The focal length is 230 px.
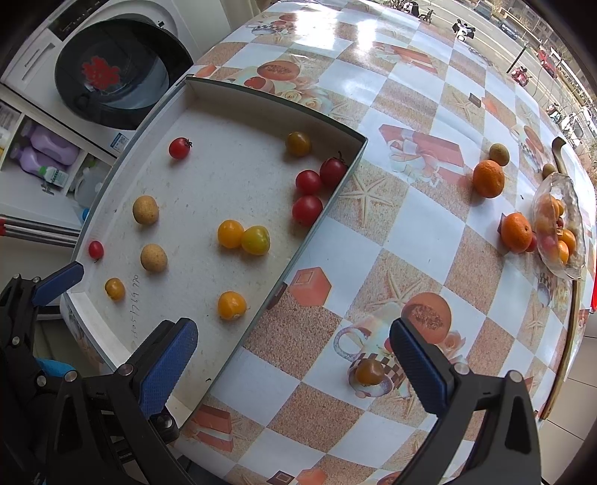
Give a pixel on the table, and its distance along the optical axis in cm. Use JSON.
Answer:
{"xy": [410, 209], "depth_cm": 17.5}

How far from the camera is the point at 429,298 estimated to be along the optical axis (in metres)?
0.165

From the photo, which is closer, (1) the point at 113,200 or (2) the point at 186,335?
(2) the point at 186,335

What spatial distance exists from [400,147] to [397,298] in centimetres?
13.7

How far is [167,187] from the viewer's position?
196 millimetres

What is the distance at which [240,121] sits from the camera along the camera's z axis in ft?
0.645

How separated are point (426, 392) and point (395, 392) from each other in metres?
0.122

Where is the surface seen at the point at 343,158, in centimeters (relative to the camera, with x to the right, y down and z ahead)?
(4.3, -8.1, 17.9)

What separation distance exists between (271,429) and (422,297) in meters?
0.178

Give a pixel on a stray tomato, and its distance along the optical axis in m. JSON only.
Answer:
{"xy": [369, 371], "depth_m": 0.151}

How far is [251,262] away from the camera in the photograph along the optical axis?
0.590 feet

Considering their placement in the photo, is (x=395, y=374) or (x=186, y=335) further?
(x=395, y=374)

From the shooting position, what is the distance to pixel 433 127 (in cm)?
18.0

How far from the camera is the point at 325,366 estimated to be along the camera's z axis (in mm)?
169

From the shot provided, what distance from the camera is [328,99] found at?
0.193 metres

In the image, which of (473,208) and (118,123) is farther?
(118,123)

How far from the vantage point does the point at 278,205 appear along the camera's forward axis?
183 millimetres

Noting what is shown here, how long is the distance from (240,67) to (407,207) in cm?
25.8

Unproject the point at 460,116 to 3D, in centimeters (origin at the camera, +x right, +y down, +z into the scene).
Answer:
(19.6, -16.2, 17.7)
